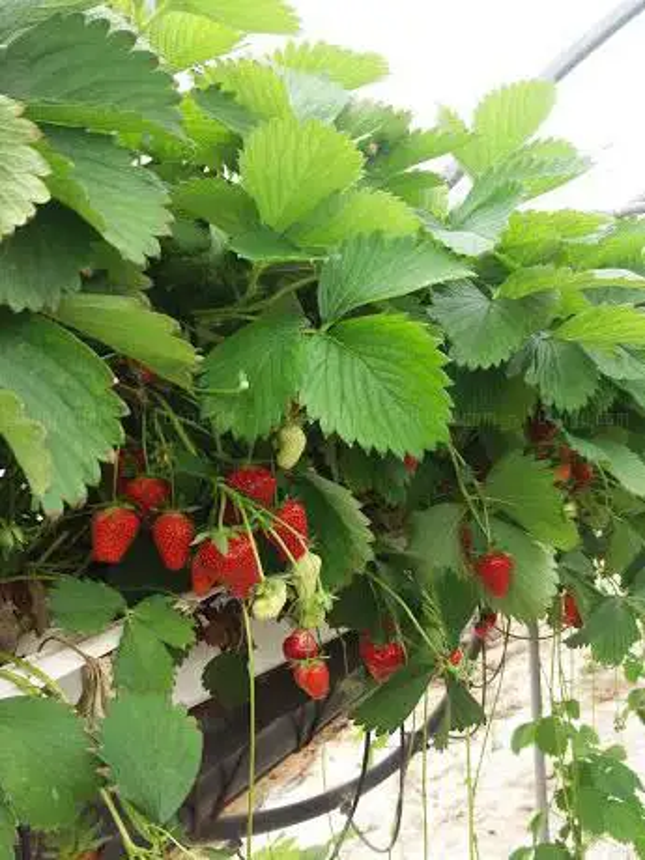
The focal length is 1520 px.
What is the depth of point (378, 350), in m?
0.860
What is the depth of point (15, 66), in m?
0.716
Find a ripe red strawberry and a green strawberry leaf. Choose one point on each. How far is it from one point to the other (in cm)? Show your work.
Ripe red strawberry: at (232, 565), depth ≈ 86.5 cm
Green strawberry leaf: at (380, 272), depth ≈ 85.9 cm
Offset across the image ≈ 18.7 cm
Depth offset = 86.5 - 85.9 = 0.6 cm
Straight-line distance = √(offset across the image² + depth offset²) = √(18.7² + 0.6²) = 18.7 cm
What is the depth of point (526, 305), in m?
1.040
